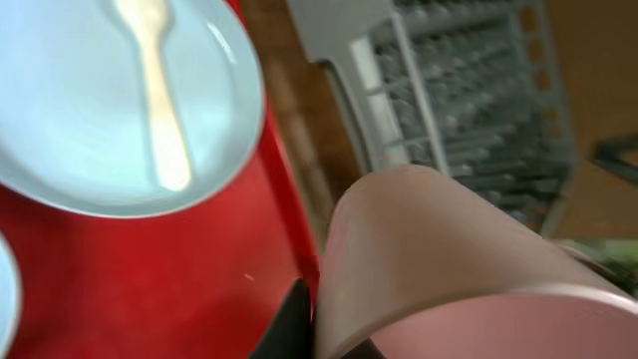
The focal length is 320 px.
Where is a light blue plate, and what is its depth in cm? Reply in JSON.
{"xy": [76, 156], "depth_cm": 19.3}
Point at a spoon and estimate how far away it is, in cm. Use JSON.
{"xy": [154, 21], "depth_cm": 22.4}
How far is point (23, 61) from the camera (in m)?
0.18
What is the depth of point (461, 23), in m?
0.49
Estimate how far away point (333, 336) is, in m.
0.06
